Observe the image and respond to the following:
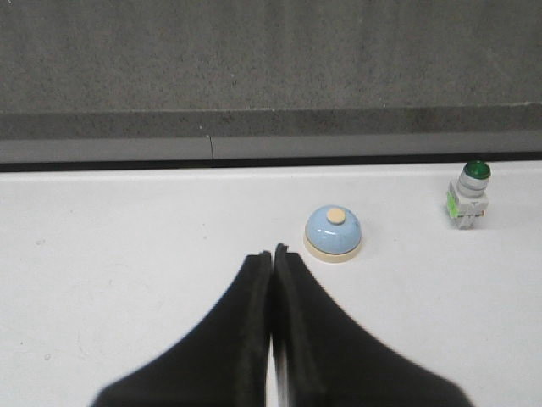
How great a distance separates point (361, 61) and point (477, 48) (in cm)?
16.6

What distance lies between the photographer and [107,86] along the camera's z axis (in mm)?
521

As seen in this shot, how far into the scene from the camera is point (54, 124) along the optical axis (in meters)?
0.493

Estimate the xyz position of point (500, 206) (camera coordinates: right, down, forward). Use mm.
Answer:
(268, 25, 490)

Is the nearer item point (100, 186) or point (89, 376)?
point (89, 376)

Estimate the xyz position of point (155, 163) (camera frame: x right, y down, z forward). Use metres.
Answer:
(-0.157, -0.029, 0.562)

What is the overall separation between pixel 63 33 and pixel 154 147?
269 mm

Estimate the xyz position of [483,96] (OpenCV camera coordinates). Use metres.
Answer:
(0.247, -0.103, 0.489)

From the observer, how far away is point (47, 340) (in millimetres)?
388

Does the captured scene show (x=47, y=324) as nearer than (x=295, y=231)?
Yes

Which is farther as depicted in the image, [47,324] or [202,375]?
[47,324]

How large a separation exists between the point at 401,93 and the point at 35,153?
470 millimetres

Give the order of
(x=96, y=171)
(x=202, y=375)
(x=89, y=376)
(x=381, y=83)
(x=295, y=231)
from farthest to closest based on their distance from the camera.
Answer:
(x=96, y=171)
(x=381, y=83)
(x=295, y=231)
(x=89, y=376)
(x=202, y=375)

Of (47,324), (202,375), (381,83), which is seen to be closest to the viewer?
(202,375)

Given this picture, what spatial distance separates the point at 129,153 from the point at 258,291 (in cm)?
48.9

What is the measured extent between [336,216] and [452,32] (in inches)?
14.70

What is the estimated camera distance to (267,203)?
0.506 m

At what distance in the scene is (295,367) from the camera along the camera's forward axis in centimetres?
7.1

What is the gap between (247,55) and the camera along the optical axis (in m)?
0.581

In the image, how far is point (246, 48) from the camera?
23.47 inches

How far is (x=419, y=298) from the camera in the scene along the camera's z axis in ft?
1.349

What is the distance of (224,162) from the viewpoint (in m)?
0.561

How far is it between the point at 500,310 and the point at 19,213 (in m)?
0.535
